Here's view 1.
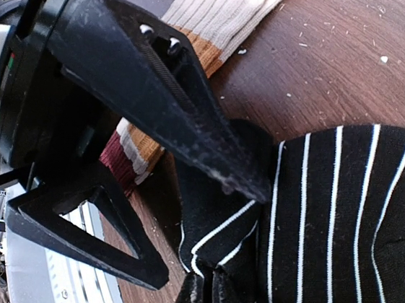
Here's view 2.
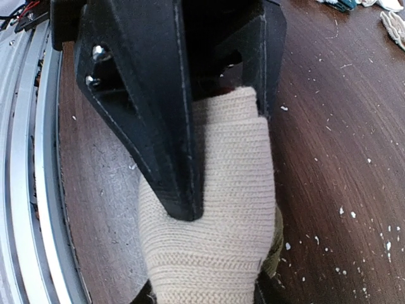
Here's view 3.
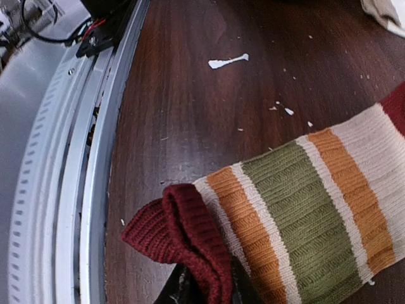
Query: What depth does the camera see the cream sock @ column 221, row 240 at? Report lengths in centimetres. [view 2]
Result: 6.0 centimetres
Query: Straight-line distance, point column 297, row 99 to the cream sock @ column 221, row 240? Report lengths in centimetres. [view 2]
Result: 11.7 centimetres
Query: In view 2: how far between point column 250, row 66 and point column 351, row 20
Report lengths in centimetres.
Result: 23.1 centimetres
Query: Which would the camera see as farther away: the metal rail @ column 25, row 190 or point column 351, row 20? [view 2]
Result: point column 351, row 20
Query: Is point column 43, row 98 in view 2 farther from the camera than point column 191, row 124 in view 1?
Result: yes
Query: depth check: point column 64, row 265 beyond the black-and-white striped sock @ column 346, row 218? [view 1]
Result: yes
